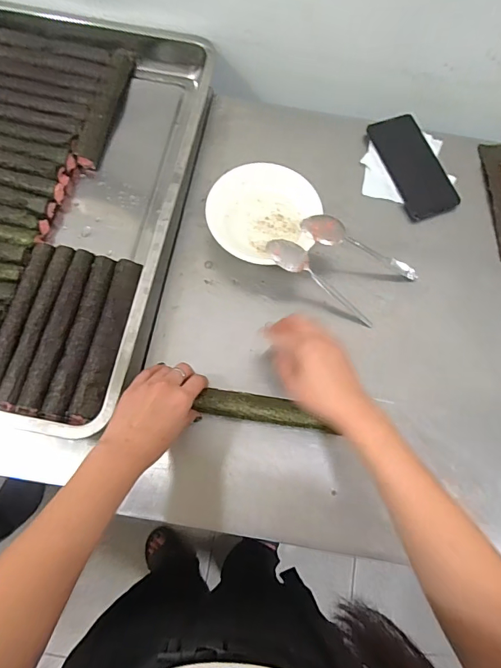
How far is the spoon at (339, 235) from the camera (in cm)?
57.1
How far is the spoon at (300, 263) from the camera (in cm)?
54.3
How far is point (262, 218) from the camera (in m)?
0.555
